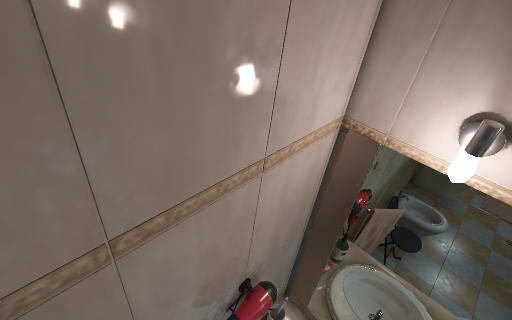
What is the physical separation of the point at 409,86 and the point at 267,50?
422 millimetres

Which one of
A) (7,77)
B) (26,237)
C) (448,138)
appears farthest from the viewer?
(448,138)

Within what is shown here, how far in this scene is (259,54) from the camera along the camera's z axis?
426mm

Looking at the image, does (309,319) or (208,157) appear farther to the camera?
(309,319)

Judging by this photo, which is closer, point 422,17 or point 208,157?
point 208,157

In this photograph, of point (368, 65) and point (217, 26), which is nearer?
point (217, 26)

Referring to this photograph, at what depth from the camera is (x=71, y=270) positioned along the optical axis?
36.6cm

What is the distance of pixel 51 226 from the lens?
315mm

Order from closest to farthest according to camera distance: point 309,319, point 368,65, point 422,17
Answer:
point 422,17 → point 368,65 → point 309,319

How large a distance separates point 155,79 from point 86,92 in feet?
0.245

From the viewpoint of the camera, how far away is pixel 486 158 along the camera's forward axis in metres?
0.611

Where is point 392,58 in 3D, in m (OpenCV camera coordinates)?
(0.332, -0.247, 0.669)

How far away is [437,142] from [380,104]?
0.164 meters

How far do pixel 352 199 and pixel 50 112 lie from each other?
82.8 cm

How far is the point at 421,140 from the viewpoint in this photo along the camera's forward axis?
2.267ft

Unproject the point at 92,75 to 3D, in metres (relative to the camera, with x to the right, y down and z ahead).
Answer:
(-0.161, -0.083, 0.270)

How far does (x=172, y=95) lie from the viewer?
1.141 ft

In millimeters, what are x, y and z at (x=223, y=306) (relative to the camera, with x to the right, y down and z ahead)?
(-101, 457, 857)

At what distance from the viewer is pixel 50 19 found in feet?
0.744

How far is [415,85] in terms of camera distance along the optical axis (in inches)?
25.80

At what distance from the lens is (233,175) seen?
21.20 inches

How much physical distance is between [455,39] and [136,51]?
2.057 ft

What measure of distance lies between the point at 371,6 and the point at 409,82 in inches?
7.80
